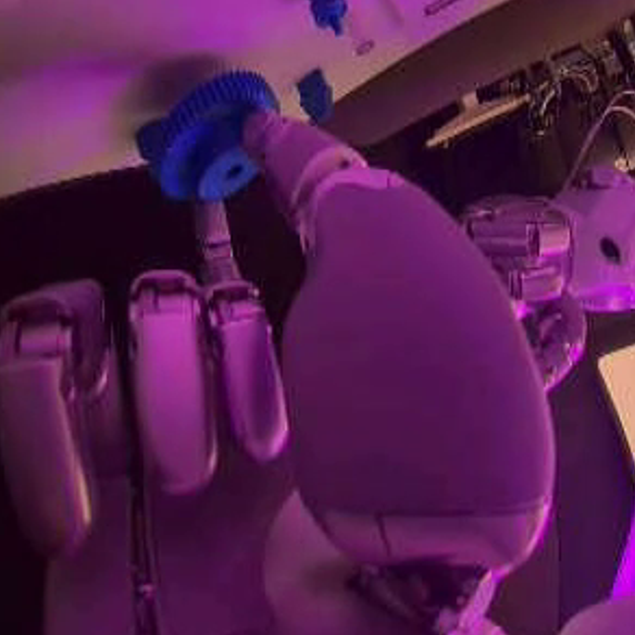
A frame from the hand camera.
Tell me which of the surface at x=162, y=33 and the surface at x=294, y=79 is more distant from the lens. Looks like the surface at x=294, y=79.
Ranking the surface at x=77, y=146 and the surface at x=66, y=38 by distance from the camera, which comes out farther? The surface at x=77, y=146 is the farther one.
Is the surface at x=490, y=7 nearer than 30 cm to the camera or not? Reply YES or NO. YES.
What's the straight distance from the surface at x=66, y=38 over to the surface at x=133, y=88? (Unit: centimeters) Just about 4.3 cm.
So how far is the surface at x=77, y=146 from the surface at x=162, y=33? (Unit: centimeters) The distance is about 6.9 cm.
